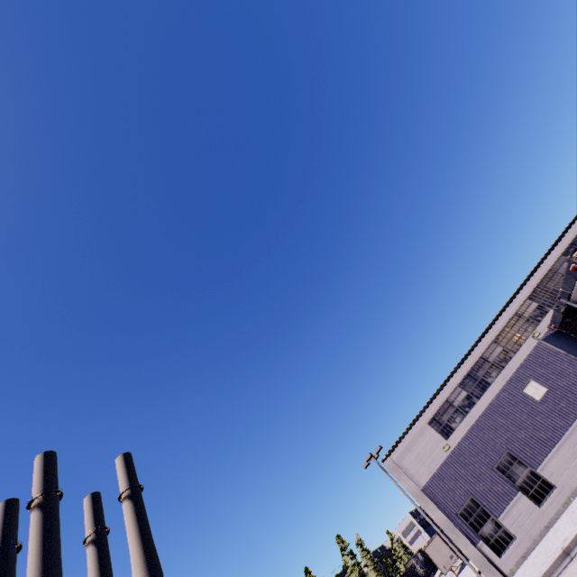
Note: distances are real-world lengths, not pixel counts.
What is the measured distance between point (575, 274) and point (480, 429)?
19.4 meters

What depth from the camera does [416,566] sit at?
225 ft

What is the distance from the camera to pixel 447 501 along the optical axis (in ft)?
58.3

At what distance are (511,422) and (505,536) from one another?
19.8 feet

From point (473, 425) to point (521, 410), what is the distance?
2.85m

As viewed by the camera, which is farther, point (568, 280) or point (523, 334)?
point (523, 334)

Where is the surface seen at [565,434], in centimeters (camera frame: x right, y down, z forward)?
(1568, 823, 1631)

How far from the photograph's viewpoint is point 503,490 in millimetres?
16672

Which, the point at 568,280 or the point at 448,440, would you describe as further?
the point at 448,440

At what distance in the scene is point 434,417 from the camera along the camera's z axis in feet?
66.1

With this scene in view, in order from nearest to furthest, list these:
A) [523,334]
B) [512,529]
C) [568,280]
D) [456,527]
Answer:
[568,280] < [512,529] < [456,527] < [523,334]

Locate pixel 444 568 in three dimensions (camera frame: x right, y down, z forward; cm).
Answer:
(1769, 3184, 3281)

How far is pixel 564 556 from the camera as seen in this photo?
38.5 ft

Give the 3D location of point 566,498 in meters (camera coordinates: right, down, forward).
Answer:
(14.75, 11.12, 15.30)

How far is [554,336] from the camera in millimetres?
4711

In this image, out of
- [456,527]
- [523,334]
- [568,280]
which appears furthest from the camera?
[523,334]

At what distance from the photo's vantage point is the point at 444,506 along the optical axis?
17.8m

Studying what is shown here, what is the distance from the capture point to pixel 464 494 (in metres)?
17.5

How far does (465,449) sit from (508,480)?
2.41 m

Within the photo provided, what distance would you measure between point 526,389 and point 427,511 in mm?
9825

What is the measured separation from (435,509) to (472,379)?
28.0 feet

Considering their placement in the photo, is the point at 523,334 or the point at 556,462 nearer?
the point at 556,462

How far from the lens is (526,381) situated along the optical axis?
59.8ft
